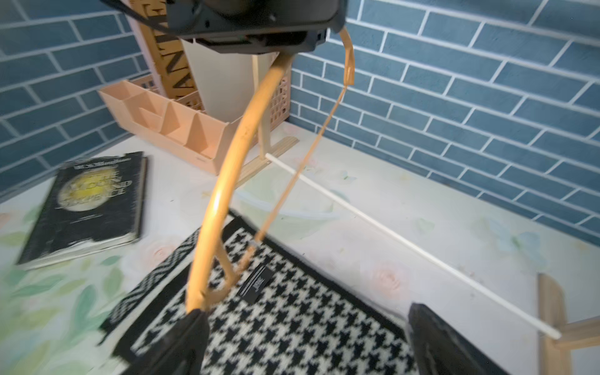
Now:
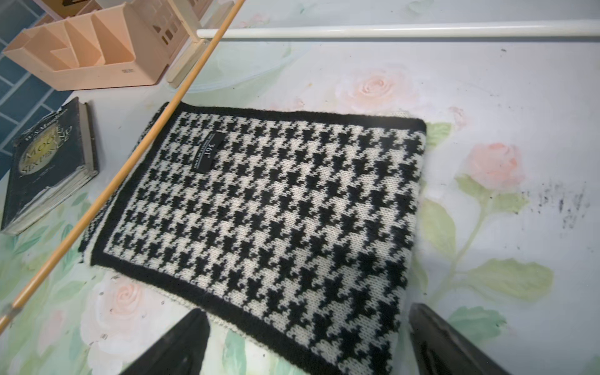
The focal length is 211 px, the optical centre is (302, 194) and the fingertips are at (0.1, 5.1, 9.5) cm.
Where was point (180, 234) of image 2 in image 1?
[215, 363]
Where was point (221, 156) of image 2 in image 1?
[266, 294]
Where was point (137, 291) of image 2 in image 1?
out of view
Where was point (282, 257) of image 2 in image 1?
out of view
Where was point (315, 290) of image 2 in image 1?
out of view
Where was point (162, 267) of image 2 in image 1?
out of view
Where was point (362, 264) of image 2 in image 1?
out of view
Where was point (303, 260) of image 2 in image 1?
out of view
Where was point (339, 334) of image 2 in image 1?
out of view
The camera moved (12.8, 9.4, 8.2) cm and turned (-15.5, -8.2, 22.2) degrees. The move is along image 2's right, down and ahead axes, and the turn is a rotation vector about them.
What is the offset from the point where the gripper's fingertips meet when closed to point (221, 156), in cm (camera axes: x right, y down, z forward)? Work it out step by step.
Same point in image 1: (266, 294)
Lens distortion: small
With the camera's turn undone = (266, 294) rotated by (15.5, 8.2, -22.2) degrees = (324, 232)
Parallax in x = 324 - 221 = 103 px
Pixels from centre = 324 - 302 = 22 px
Depth = (focal length * move right - pixels from centre * move ahead) / parallax = (211 * 12.8 - 22 * 8.2) / 103 = (2700.8 - 180.4) / 103 = 2520.4 / 103 = 24.5 cm
Right of the camera ~ -9.4 cm
Down from the camera ~ -4.1 cm
From the fingertips = (right, down, depth) - fingertips = (-9.4, -4.1, 24.5) - (0.1, 5.1, 9.5) = (-9.5, -9.2, 15.0) cm
Between the fingers? no
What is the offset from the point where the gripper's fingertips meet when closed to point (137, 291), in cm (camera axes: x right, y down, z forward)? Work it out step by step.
Same point in image 1: out of view, so can't triangulate
Estimated depth ~ 23.5 cm
Right of the camera ~ -18.5 cm
Down from the camera ~ 10.0 cm
From the fingertips = (right, down, depth) - fingertips = (-18.5, 10.0, 23.5) - (0.1, 5.1, 9.5) = (-18.6, 4.9, 14.0) cm
Between the fingers? no
